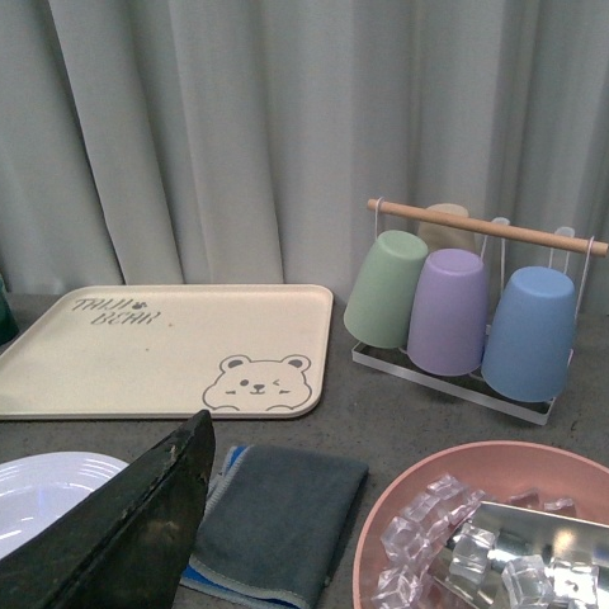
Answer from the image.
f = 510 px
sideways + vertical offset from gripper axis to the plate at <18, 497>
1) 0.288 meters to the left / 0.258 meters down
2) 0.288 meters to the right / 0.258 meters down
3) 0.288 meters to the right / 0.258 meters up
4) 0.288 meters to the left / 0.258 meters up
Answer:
1) 0.288 meters to the left / 0.258 meters down
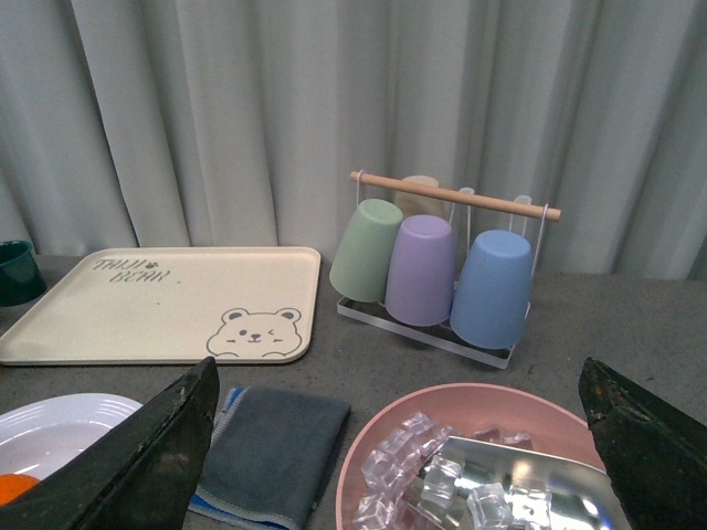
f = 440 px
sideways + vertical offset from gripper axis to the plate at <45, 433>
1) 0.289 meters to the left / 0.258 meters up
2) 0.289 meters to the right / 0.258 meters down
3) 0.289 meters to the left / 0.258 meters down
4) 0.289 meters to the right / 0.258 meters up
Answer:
3) 0.289 meters to the left / 0.258 meters down
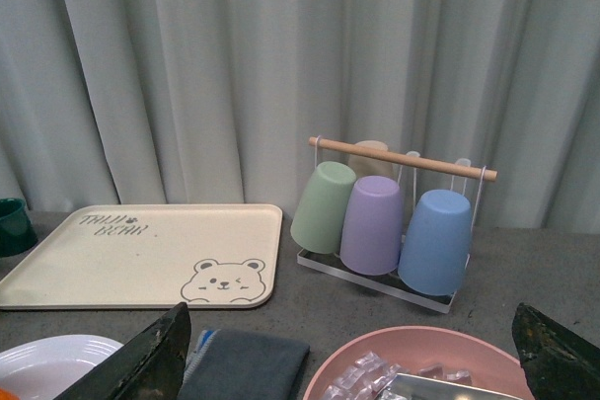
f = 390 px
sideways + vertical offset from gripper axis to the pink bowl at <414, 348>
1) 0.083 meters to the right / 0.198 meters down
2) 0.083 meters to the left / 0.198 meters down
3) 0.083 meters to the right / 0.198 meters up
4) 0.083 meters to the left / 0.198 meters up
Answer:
1) 0.083 meters to the right / 0.198 meters down
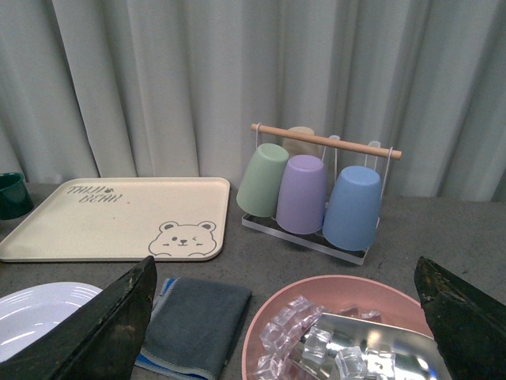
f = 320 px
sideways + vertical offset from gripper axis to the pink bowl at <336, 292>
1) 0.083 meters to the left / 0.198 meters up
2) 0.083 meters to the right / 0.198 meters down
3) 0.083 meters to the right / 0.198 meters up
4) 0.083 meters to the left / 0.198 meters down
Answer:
2) 0.083 meters to the right / 0.198 meters down
